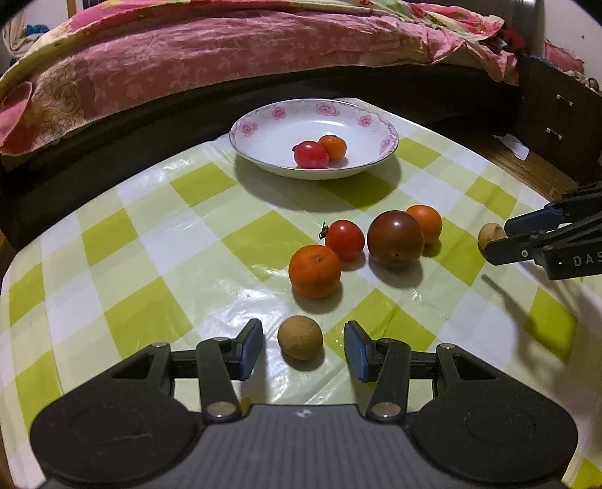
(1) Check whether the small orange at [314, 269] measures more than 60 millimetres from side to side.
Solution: No.
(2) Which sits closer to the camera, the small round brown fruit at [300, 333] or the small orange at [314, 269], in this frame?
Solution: The small round brown fruit.
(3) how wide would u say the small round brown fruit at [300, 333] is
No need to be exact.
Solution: 25 millimetres.
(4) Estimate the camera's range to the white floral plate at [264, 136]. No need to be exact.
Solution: 313 millimetres.
